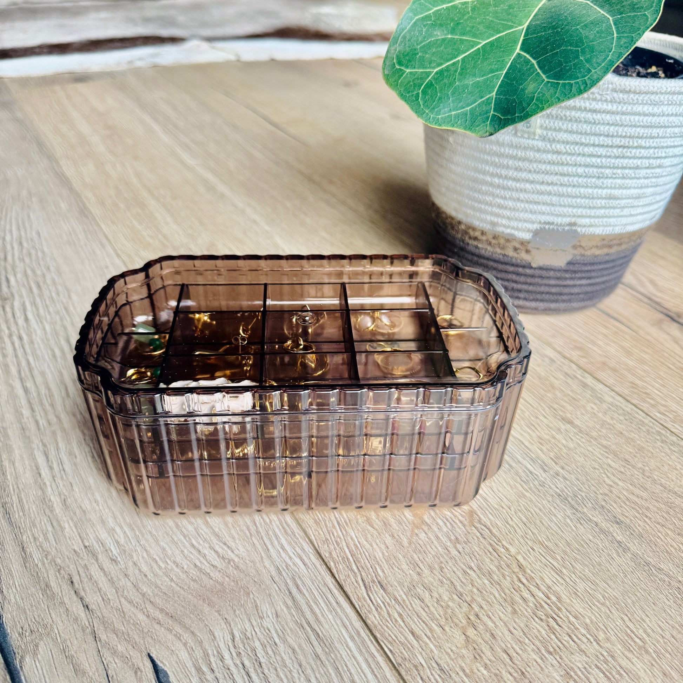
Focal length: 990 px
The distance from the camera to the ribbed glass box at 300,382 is 508 millimeters.
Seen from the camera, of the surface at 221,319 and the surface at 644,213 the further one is the surface at 644,213.
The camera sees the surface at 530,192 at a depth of 639 millimeters.
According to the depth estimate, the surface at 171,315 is 574 millimeters from the camera.
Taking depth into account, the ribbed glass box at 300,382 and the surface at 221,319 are 78 millimeters apart.
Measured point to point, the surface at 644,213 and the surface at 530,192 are 81 millimeters apart.
